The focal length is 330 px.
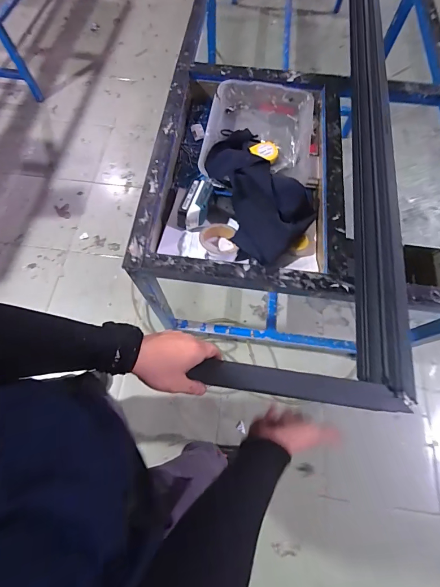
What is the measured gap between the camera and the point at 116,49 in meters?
2.00

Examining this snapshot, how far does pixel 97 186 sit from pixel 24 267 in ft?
1.78

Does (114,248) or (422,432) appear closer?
(422,432)

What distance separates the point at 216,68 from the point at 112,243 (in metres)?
0.98

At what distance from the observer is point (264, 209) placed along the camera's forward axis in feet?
2.48

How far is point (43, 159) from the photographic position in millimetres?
1744

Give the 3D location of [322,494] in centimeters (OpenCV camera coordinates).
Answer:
(37.3, 69.6, 134.6)

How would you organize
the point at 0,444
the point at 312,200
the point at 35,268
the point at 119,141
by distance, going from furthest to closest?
1. the point at 119,141
2. the point at 35,268
3. the point at 312,200
4. the point at 0,444

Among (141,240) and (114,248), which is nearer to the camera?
(141,240)

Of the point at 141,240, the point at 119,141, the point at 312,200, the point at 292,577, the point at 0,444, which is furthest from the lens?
the point at 119,141

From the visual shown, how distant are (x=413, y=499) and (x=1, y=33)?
2834mm

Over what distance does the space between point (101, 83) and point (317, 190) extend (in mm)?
1869

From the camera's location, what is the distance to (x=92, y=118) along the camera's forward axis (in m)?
1.82

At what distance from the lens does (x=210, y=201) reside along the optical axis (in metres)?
0.76

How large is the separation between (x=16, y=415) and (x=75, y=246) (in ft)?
4.75

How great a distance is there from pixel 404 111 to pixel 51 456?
242.8 cm

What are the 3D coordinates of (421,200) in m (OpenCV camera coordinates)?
(1.074, -0.519, 1.689)

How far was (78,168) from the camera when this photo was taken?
5.737 ft

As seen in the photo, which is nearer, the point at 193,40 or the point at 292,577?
the point at 193,40

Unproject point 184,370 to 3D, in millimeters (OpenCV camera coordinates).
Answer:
(-48, 97, 481)

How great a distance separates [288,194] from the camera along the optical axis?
29.32 inches

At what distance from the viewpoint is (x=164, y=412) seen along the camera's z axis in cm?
140.5

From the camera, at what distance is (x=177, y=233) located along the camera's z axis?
2.625 feet
